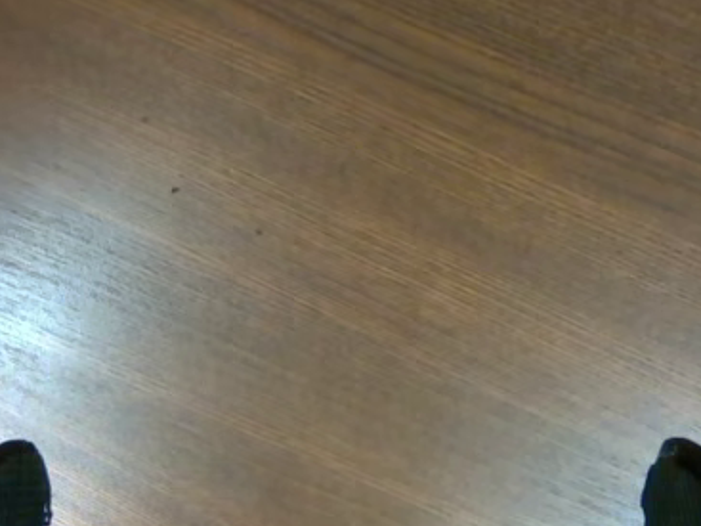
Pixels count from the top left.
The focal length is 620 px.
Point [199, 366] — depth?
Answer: It's 0.298 m away.
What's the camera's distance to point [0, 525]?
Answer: 0.084 m from the camera.
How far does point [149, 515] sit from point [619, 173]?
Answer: ~0.286 m
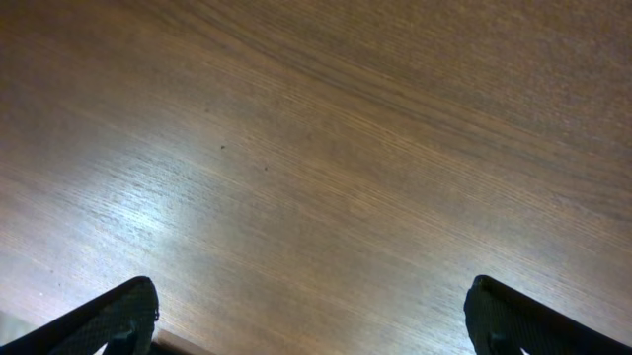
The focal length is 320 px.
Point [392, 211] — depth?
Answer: It's 0.262 m away.
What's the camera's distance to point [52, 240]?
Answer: 0.334 m from the camera.
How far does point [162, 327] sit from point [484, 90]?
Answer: ~0.381 m
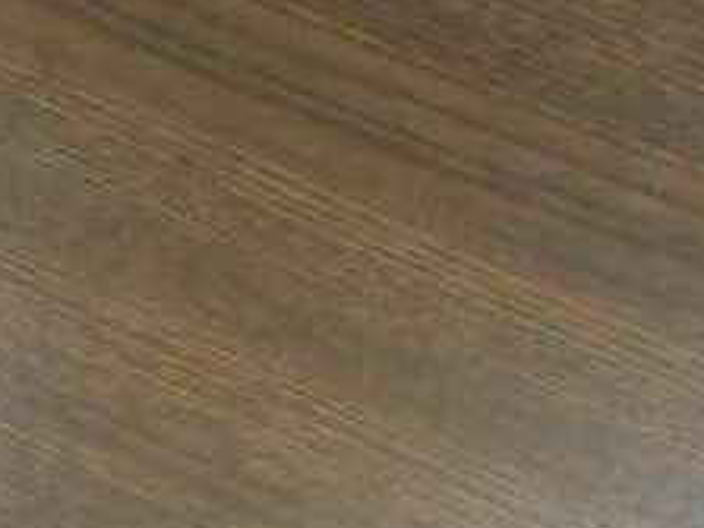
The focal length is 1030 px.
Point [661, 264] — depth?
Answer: It's 0.258 m away.
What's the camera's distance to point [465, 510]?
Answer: 0.269 m from the camera.
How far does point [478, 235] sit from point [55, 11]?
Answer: ~0.114 m
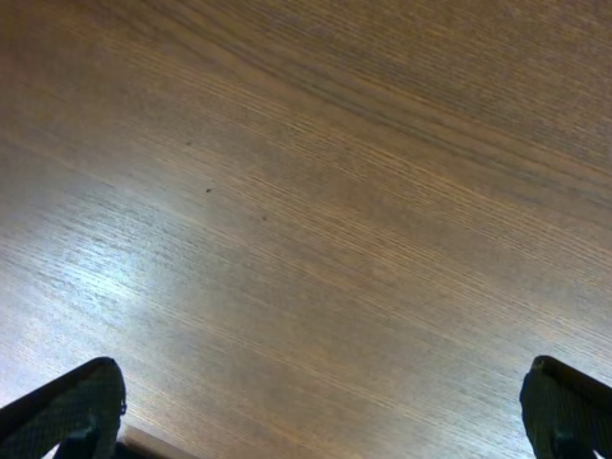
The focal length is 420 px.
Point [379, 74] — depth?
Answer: It's 0.234 m away.
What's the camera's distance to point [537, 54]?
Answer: 0.212 m from the camera.
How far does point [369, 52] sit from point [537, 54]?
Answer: ~0.090 m
